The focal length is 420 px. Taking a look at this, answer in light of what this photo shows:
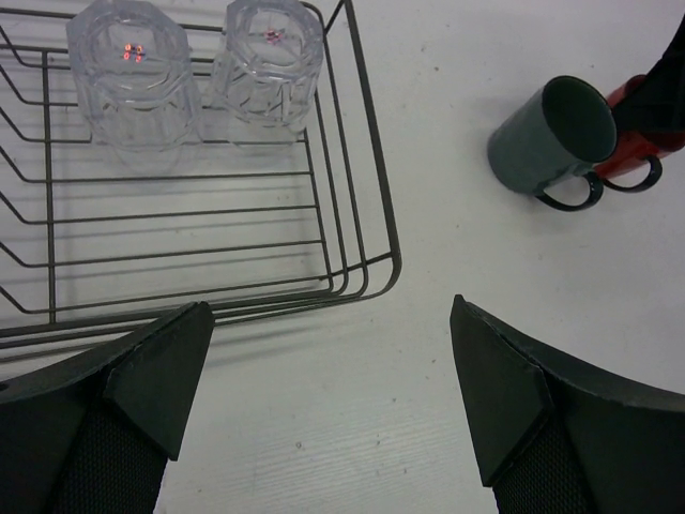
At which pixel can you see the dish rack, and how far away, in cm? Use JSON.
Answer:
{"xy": [193, 220], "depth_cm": 33.0}

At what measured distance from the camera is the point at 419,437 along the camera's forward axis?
0.343 m

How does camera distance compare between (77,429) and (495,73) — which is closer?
(77,429)

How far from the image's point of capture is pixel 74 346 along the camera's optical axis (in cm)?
28.5

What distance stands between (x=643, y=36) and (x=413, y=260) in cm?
53.0

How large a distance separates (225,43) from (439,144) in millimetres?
239

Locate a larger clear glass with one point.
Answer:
[128,75]

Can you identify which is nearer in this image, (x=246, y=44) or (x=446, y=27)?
(x=246, y=44)

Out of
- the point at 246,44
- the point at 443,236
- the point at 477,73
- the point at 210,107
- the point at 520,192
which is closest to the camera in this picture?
the point at 246,44

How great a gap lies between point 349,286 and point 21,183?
10.13 inches

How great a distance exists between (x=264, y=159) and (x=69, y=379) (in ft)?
1.003

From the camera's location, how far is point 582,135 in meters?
0.410

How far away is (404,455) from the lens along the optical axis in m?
0.336

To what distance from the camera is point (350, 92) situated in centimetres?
40.9

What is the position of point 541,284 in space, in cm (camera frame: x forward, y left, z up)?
(42.1, -19.4, -2.4)

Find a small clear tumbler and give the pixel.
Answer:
(273, 59)

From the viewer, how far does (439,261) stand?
0.391 meters

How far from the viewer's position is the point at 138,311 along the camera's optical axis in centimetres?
30.3

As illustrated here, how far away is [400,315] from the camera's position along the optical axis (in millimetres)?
366

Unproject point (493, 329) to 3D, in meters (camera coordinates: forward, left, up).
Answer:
(0.109, -0.038, -0.018)
